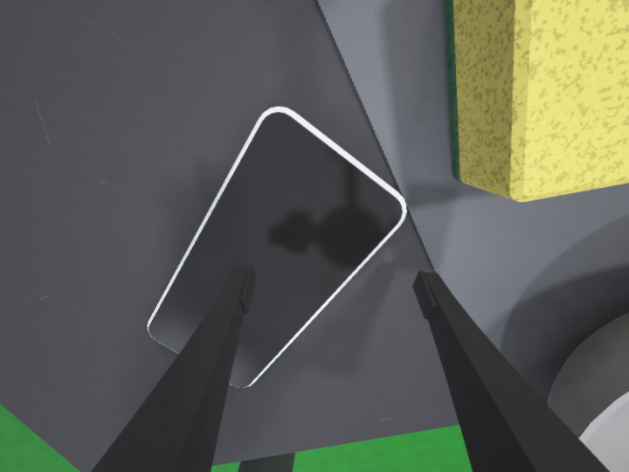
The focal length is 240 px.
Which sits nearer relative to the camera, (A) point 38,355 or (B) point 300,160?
(B) point 300,160

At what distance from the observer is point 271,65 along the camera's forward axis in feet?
0.320

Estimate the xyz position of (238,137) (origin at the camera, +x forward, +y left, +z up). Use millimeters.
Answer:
(109, 34, 44)

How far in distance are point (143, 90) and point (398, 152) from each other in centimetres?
11.3

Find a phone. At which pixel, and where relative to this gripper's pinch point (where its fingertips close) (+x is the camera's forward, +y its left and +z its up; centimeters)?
(286, 236), offset (1.5, 2.1, 1.6)

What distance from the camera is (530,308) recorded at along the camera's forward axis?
120 millimetres

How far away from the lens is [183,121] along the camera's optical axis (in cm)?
10.9

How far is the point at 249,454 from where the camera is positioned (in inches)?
7.69

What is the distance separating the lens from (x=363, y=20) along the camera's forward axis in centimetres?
8.8

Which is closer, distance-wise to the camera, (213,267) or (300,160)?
(300,160)

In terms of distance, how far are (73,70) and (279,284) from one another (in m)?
0.132

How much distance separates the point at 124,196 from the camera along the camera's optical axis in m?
0.126

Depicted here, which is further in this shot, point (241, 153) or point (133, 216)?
point (133, 216)

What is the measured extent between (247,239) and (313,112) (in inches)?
2.52

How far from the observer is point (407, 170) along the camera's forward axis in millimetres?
104

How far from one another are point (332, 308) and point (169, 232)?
0.318 ft

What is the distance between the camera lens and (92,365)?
0.178 meters

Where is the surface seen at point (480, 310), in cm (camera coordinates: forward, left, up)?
(12.4, -8.4, -3.8)
